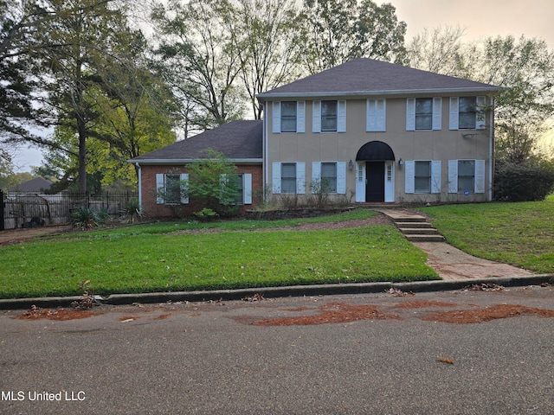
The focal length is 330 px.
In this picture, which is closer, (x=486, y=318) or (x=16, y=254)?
(x=486, y=318)

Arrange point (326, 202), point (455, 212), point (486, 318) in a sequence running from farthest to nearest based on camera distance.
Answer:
point (326, 202) > point (455, 212) > point (486, 318)

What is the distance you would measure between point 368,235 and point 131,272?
596 cm

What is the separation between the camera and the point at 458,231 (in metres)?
9.59

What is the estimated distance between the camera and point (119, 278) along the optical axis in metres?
6.00

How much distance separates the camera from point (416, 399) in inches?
96.1

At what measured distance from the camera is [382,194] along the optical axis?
16250mm

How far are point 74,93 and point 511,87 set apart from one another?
62.3ft

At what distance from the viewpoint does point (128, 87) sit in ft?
42.0

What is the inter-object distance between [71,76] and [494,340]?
582 inches

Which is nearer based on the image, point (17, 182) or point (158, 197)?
point (158, 197)

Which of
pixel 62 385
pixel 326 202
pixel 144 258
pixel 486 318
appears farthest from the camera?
pixel 326 202

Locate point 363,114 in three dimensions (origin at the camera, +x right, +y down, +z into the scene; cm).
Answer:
(418, -452, 1622)

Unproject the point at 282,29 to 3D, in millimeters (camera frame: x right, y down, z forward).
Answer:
(476, -15048, 28250)

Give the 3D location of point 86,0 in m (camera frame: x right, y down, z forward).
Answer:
(-6.86, -7.48, 12.05)

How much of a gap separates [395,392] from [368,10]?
34.6 metres

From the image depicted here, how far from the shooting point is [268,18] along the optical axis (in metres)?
28.1

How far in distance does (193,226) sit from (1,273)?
272 inches

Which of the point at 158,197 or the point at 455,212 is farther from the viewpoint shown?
the point at 158,197

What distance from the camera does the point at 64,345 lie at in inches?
142

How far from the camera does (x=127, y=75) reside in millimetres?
12656

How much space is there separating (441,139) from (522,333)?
14.1m

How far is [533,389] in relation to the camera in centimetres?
251
